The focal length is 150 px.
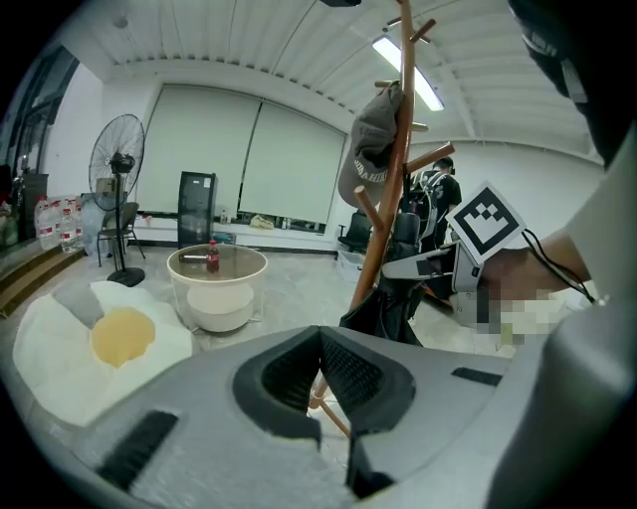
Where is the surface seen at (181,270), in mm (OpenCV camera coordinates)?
(-722, 97, 633)

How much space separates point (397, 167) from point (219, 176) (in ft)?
8.719

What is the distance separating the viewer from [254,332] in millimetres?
896

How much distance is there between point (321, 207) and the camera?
3.040 meters

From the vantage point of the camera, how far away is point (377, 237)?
0.253 m

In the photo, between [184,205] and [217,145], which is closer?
[184,205]

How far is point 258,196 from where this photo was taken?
2.380 m

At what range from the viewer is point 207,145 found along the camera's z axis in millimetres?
1703

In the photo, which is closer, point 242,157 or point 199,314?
point 199,314

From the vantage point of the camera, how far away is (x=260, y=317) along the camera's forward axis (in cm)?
103.3

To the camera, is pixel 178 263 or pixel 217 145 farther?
pixel 217 145

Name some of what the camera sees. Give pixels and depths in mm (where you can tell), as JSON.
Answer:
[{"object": "floor fan", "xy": [116, 159]}, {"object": "grey cap", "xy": [369, 150], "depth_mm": 218}, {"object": "stand", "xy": [394, 199], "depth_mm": 234}, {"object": "round white table", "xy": [217, 284], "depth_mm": 618}, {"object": "egg-shaped rug", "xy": [99, 333]}]

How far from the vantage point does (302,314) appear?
3.946ft

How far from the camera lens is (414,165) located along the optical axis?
202 mm

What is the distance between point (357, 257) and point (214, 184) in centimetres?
230.1

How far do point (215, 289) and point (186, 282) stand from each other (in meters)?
0.144

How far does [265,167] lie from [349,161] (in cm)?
252.8

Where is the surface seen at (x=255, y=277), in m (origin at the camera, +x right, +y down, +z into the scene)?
(-0.336, 0.136, 0.768)
